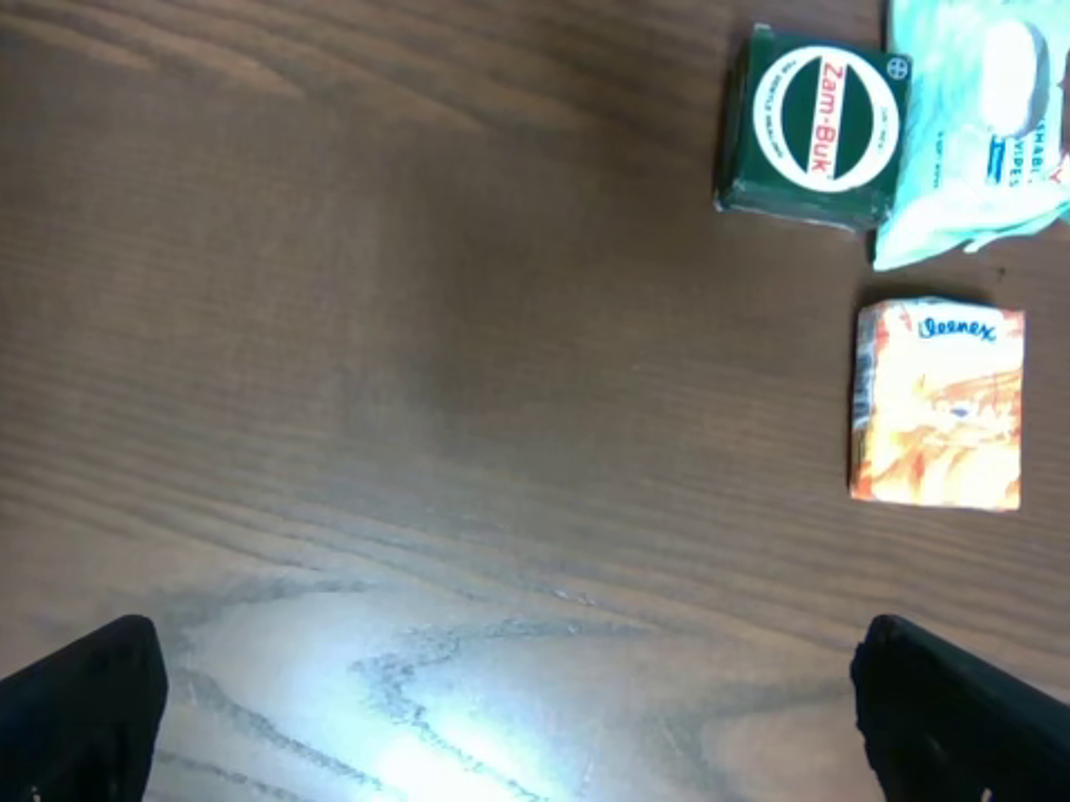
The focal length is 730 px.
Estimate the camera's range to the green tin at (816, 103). 26.5cm
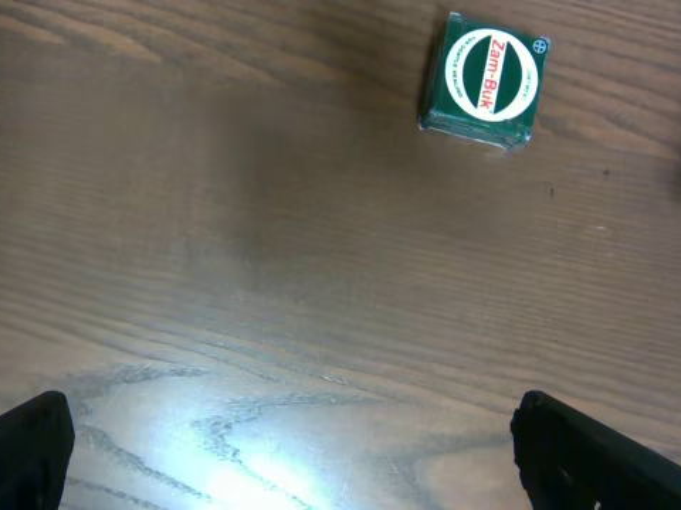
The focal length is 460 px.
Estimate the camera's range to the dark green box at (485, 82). 26.6cm
